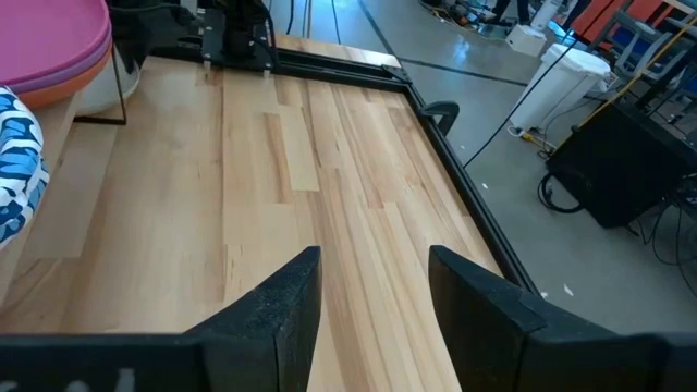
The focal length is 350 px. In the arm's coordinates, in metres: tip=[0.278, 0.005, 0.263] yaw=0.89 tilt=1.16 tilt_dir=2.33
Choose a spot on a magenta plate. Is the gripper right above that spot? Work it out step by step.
Magenta plate: at (49, 32)
Where the gripper would land: below the image
Offset right in the image ≈ -0.236 m
Offset up in the image ≈ 0.230 m
Image right, in the arm's axes = (cos(yaw), sin(yaw)) = (cos(0.89), sin(0.89)) = (0.629, 0.777)
Image up, in the arm's axes = (-sin(yaw), cos(yaw)) = (-0.777, 0.629)
Move = offset right * image right + offset up * image up = -0.236 * (0.629, 0.777) + 0.230 * (-0.777, 0.629) = (-0.327, -0.039) m
New position = tip + move = (0.278, 0.005) + (-0.327, -0.039) = (-0.049, -0.034) m
Length of the move = sqrt((-0.327)^2 + (-0.039)^2) = 0.329 m
Lined up (within 0.02 m)? 0.329 >= 0.02, so no
